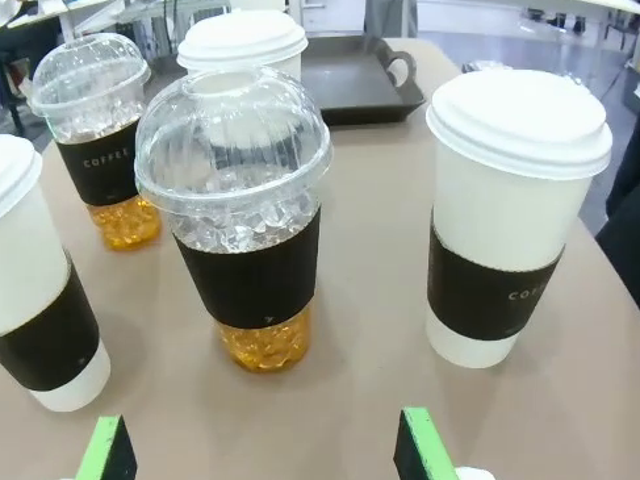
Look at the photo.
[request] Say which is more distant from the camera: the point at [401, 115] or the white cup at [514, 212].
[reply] The point at [401, 115]
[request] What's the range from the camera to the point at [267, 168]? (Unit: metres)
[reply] 0.185 metres
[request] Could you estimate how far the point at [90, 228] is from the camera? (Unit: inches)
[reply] 16.6 inches
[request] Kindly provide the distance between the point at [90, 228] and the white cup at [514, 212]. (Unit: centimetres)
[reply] 37.8 centimetres
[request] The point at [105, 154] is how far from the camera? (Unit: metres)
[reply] 0.320 metres
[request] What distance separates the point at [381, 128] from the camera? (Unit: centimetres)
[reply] 54.0 centimetres
